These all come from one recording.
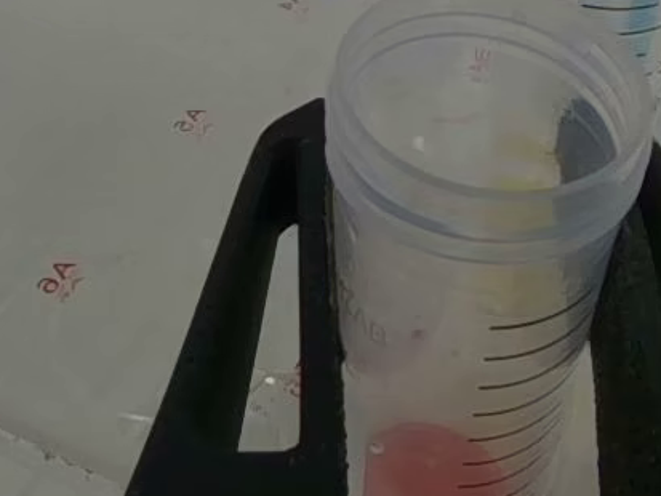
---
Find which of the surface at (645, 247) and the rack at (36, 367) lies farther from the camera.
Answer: the rack at (36, 367)
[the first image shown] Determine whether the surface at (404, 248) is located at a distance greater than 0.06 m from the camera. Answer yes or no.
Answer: yes
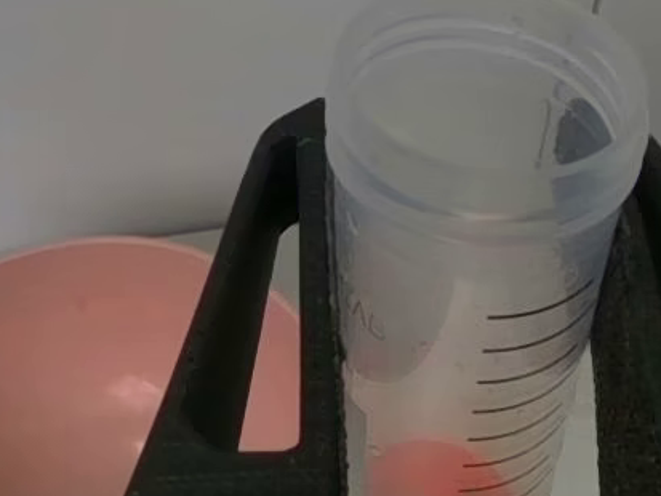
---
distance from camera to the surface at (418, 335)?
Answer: approximately 0.110 m
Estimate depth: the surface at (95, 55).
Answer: approximately 0.375 m
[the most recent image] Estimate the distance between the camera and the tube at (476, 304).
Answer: approximately 0.105 m
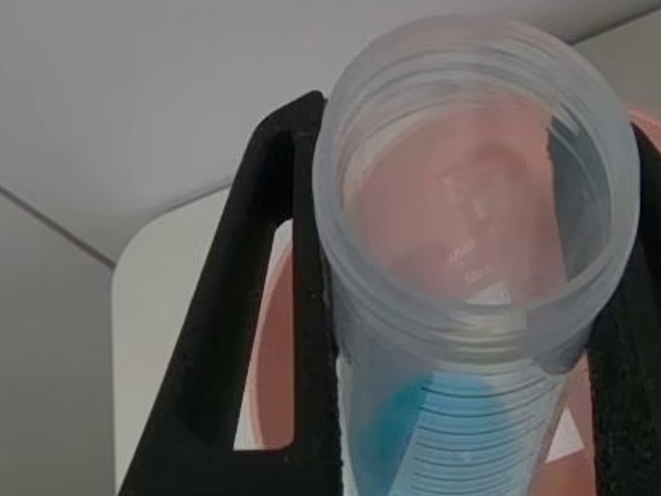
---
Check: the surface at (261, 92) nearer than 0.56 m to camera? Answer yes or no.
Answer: yes
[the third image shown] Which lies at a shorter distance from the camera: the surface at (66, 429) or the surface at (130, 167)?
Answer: the surface at (130, 167)
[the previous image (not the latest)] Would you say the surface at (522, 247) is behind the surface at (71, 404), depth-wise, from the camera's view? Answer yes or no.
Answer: no
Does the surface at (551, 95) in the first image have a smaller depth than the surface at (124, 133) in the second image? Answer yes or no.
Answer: yes
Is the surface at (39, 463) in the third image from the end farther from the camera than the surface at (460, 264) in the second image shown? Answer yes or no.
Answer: yes
